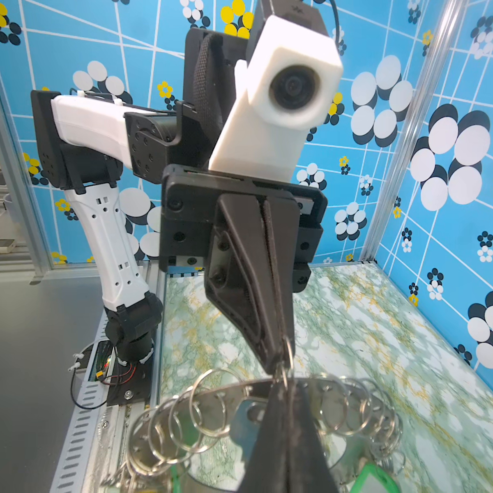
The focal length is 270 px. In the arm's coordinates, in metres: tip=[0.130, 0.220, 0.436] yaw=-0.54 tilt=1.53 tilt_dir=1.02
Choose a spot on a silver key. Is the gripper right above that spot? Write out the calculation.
Silver key: at (246, 423)
Spot straight below the gripper: (281, 396)
Gap right in the picture ≈ -0.012 m
Gap up in the picture ≈ -0.017 m
Picture right, in the arm's axes = (cos(yaw), sin(yaw)) = (cos(-0.54), sin(-0.54)) = (0.858, -0.514)
Picture up, in the arm's axes = (-sin(yaw), cos(yaw)) = (0.514, 0.858)
Move = gap right · picture right + gap up · picture up = -0.012 · (0.858, -0.514) + (-0.017) · (0.514, 0.858) = (-0.019, -0.008) m
New position = tip + move = (0.130, 0.220) + (-0.019, -0.008) = (0.111, 0.212) m
Length of the move = √((-0.019)² + (-0.008)²) = 0.021 m
Lined up (within 0.02 m)? 0.021 ≥ 0.02, so no
